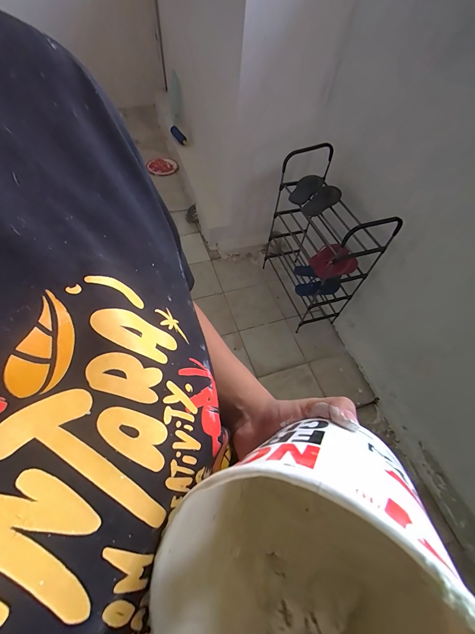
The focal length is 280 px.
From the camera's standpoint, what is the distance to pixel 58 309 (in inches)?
4.75

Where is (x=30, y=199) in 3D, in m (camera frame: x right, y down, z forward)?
(-0.094, -0.053, 0.126)

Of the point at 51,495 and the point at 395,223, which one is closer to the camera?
the point at 51,495

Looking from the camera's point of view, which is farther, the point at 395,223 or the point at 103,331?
the point at 395,223

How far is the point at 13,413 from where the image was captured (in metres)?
0.115

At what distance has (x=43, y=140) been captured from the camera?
0.138 m

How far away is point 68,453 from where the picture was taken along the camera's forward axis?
0.124 metres

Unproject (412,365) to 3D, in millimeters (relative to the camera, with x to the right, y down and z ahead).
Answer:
(924, 256, 1466)

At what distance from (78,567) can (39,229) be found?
146 mm

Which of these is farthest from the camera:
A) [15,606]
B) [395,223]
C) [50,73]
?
[395,223]

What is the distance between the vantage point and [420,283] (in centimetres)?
127.8

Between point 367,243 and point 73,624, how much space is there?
1.328 metres

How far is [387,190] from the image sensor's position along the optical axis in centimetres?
125.7

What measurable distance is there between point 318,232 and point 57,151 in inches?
55.75

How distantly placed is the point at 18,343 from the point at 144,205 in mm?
113

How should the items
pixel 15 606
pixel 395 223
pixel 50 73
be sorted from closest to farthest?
pixel 15 606
pixel 50 73
pixel 395 223

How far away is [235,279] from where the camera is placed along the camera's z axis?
6.075 ft

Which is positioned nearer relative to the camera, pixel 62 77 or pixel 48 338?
pixel 48 338

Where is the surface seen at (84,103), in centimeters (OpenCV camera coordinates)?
(-8.8, -12.3, 16.0)

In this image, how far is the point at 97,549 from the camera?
12.2 centimetres

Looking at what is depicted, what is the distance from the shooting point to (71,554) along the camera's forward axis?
0.381 feet

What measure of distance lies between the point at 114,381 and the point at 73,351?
0.077 feet

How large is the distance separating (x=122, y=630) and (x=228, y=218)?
218.3 cm
